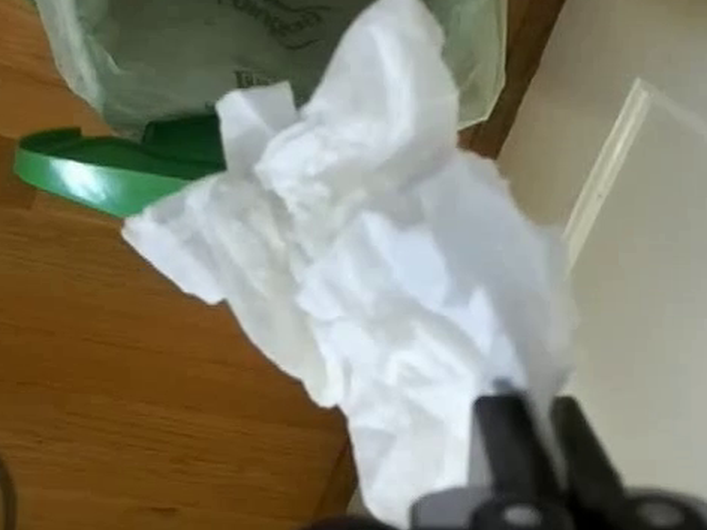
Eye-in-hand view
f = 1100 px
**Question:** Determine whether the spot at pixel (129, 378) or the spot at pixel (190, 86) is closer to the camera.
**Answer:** spot at pixel (190, 86)

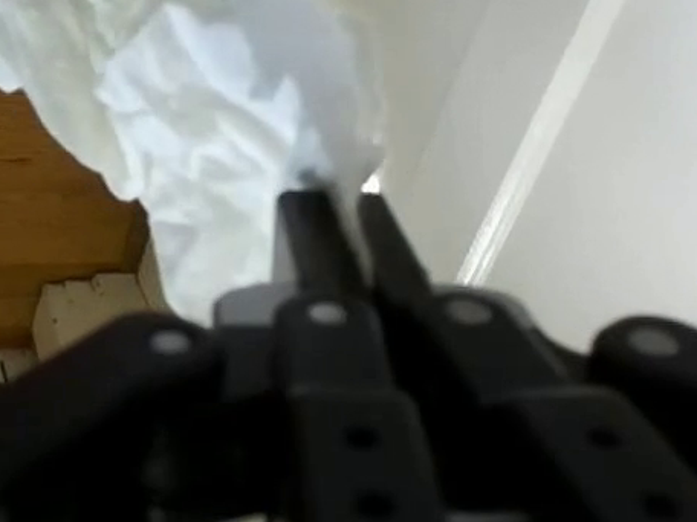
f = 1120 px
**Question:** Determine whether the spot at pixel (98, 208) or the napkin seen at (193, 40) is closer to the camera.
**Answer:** napkin seen at (193, 40)

